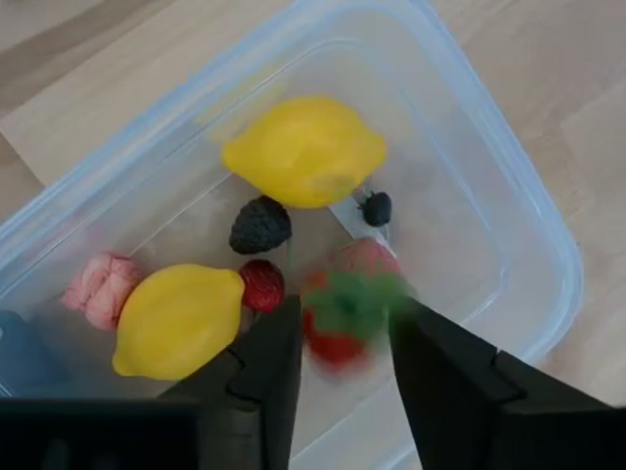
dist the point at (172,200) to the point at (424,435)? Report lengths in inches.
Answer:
5.6 inches
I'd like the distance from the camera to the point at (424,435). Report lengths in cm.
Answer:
8.3 centimeters
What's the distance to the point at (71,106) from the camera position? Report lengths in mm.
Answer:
171 millimeters
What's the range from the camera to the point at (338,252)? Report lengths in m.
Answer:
0.202 meters
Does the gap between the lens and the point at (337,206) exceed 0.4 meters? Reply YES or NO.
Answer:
NO
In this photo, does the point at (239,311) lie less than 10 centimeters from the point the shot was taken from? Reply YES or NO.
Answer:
NO
